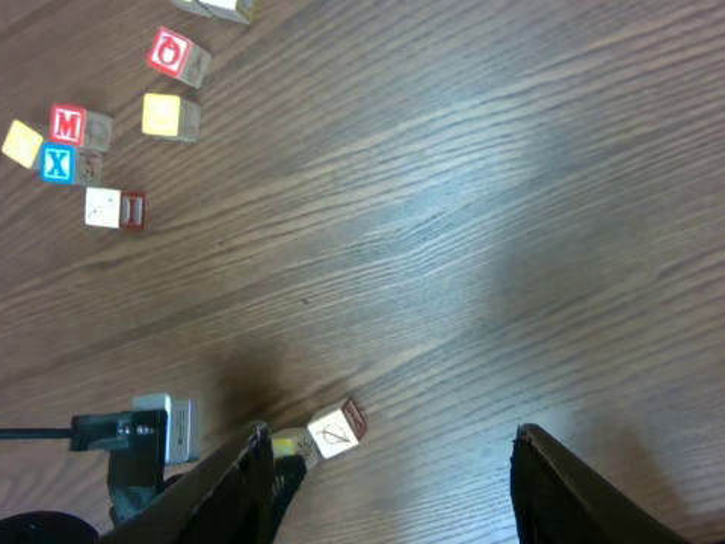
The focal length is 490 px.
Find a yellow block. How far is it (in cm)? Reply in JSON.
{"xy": [23, 141], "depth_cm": 39.5}
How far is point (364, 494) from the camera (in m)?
0.401
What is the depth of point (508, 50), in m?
0.351
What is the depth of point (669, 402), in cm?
35.2
